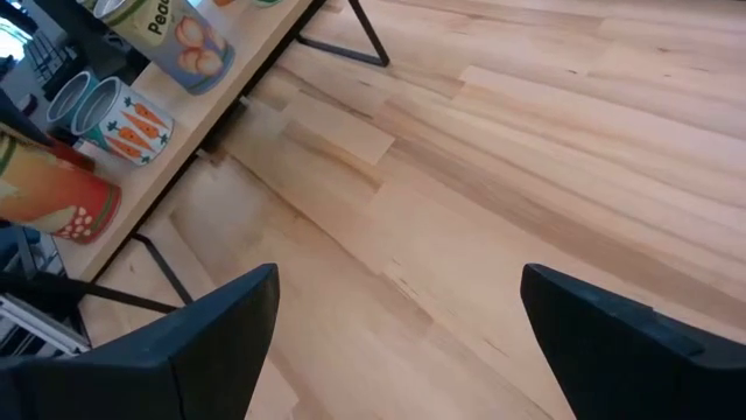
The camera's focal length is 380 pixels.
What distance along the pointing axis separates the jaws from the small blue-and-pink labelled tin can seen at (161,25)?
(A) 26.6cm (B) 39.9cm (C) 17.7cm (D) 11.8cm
(A)
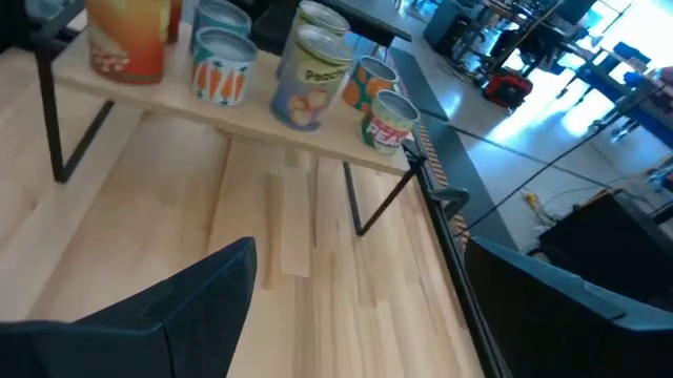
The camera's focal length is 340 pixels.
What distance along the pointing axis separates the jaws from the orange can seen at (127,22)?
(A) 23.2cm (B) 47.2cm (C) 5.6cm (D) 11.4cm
(A)
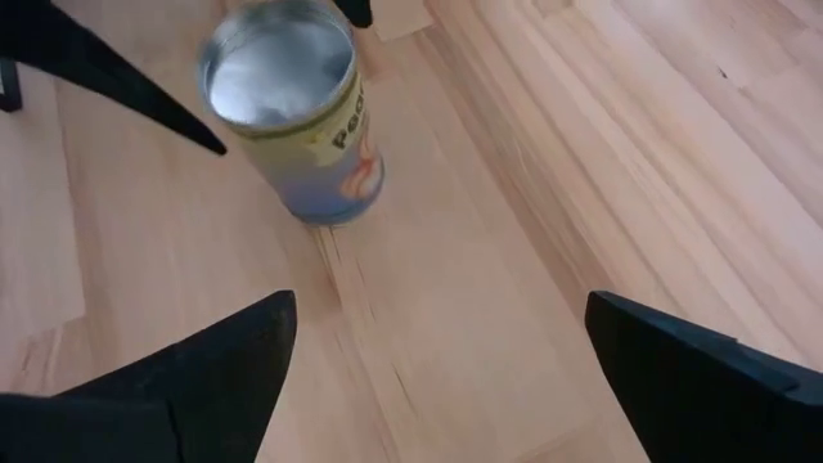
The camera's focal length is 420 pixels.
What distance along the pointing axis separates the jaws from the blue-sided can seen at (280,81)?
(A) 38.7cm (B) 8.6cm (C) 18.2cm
(B)
